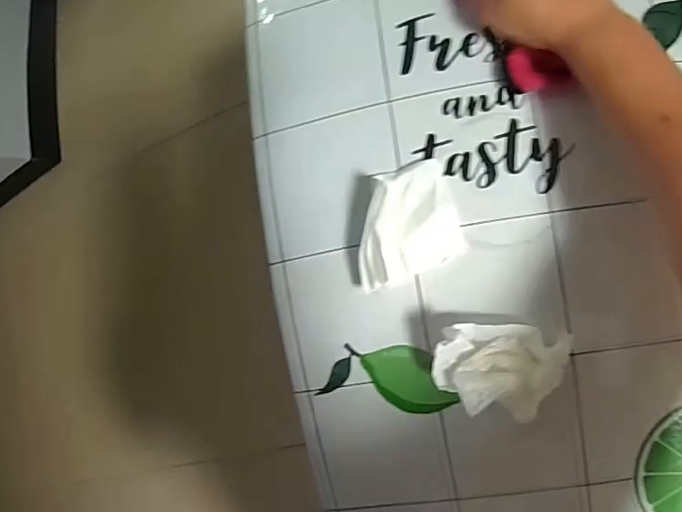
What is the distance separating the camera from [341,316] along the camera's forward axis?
41.0cm

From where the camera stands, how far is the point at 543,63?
339mm

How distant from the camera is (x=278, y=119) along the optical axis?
42.6 centimetres

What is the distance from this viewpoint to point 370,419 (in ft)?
1.317

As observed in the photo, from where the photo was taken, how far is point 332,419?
412mm

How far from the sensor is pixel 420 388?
0.392m

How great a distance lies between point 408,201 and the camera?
0.379 meters

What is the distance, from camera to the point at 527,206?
0.364 m
